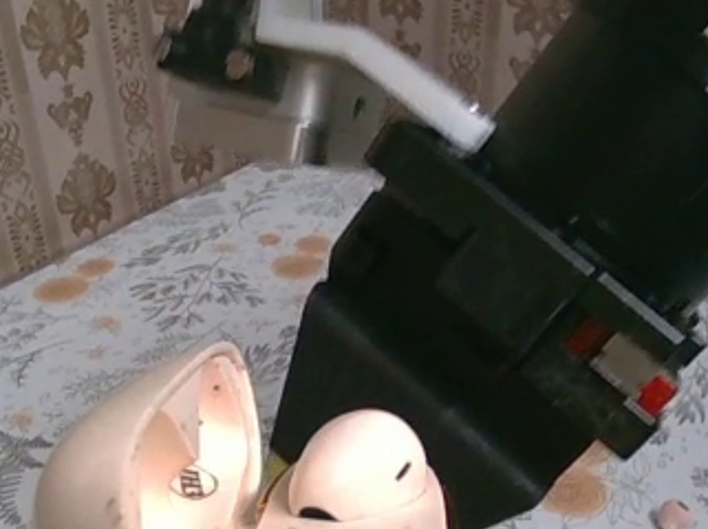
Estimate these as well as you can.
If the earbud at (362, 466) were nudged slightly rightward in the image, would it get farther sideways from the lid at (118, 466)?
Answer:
yes
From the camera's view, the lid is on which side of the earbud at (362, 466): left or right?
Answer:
left
